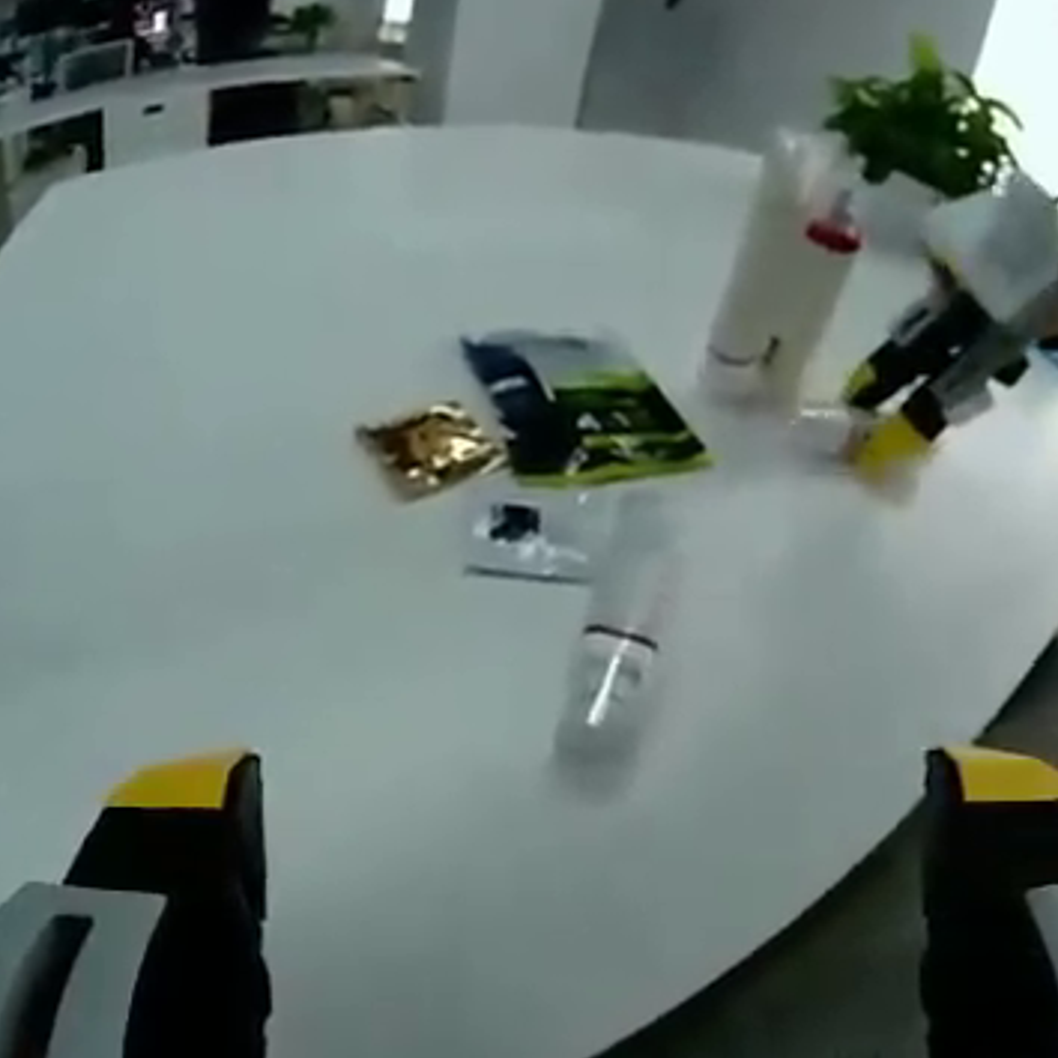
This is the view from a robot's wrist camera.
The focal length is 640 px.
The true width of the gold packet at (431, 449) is 6.0 centimetres.
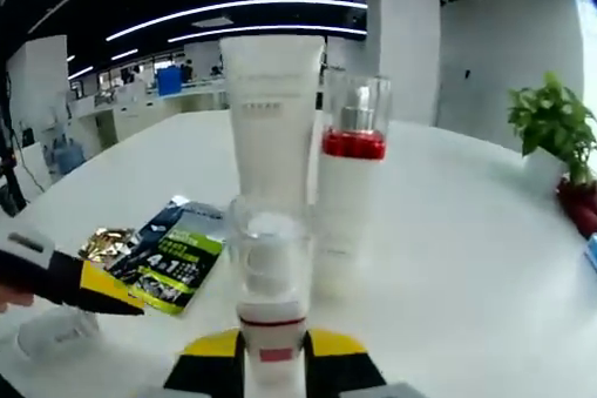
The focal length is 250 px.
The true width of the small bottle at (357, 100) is 3.4 centimetres.
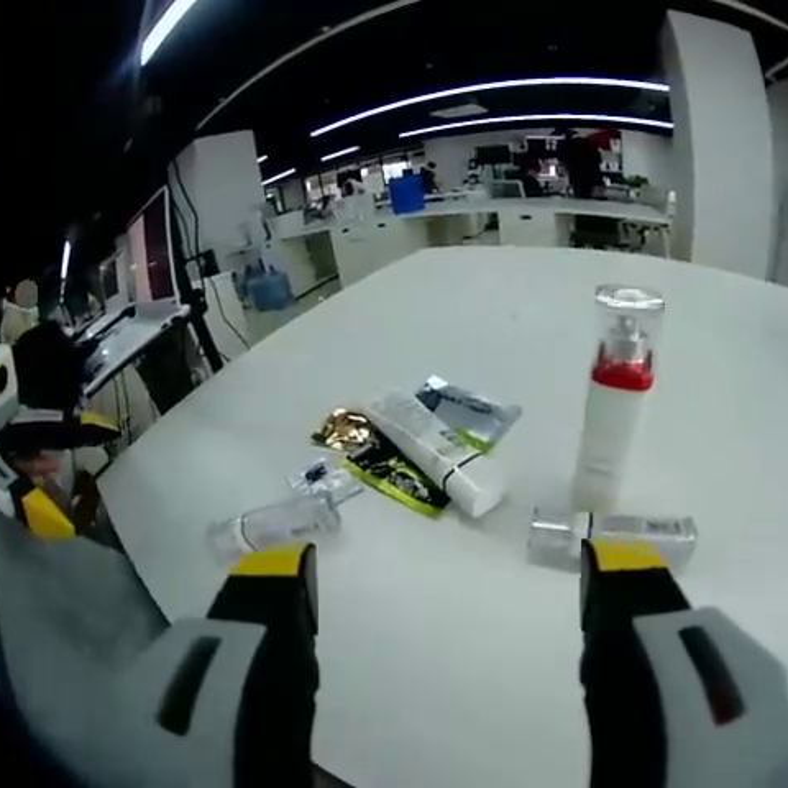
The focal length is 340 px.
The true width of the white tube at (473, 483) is 4.1 centimetres.
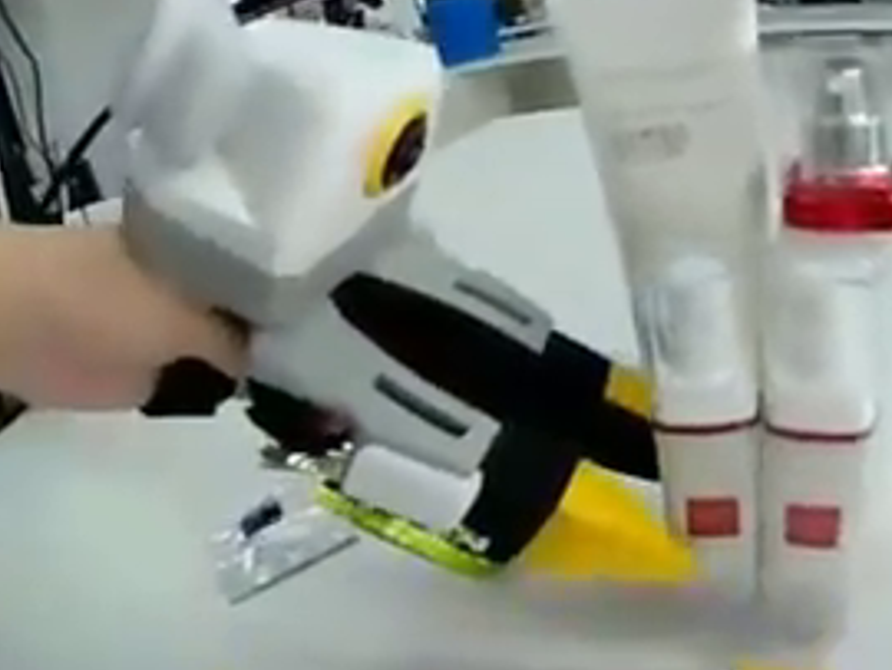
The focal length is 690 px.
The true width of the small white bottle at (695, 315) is 2.5 centimetres.
